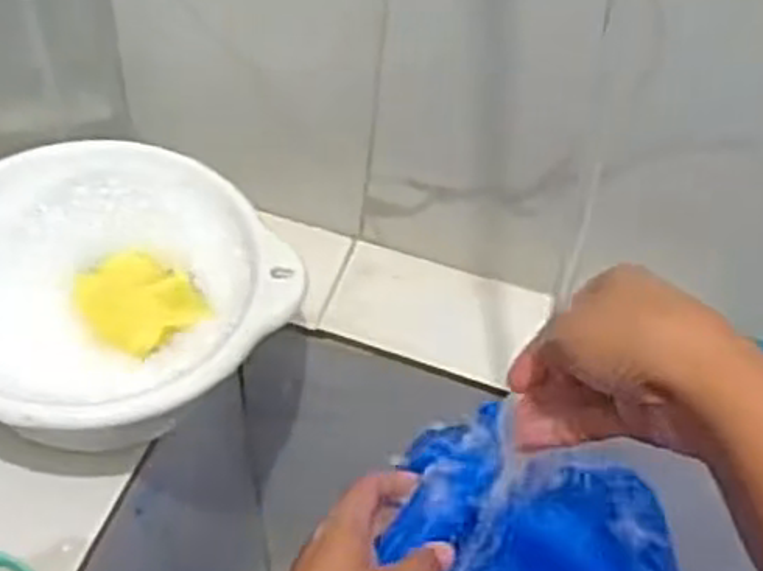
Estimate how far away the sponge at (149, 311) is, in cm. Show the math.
Edges: (89, 335), (187, 271)
Physical span ≈ 6.5 cm
Span in the image = √((187 - 89)² + (335 - 271)²) = 117 px
Focal length ≈ 1040 px
Depth = focal length × physical span / span in the image = 1040 × 6.5 / 117 = 57.8 cm
